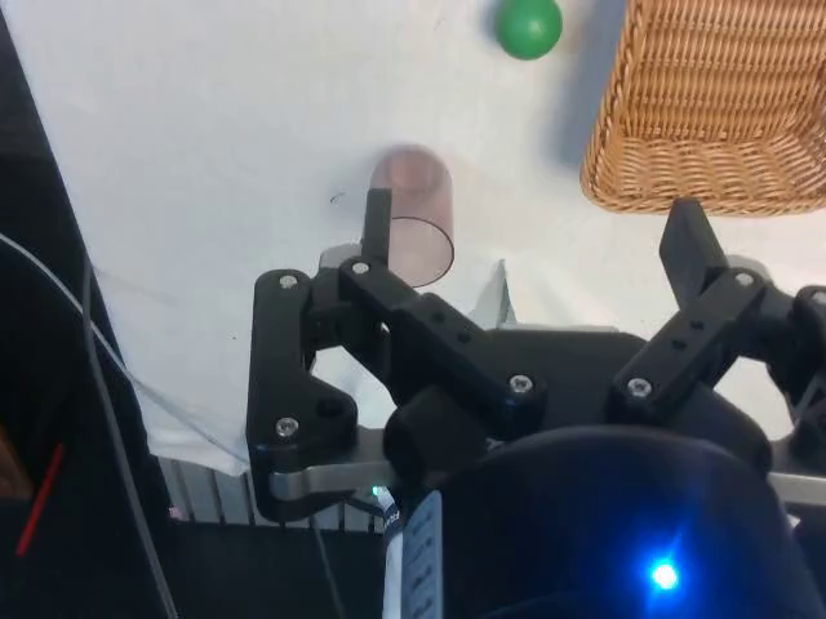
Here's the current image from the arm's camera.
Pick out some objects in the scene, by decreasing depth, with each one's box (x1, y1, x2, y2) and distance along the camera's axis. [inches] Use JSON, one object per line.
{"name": "pink transparent cup", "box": [370, 146, 454, 288], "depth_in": 22.0}
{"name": "wicker basket", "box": [581, 0, 826, 215], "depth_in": 22.0}

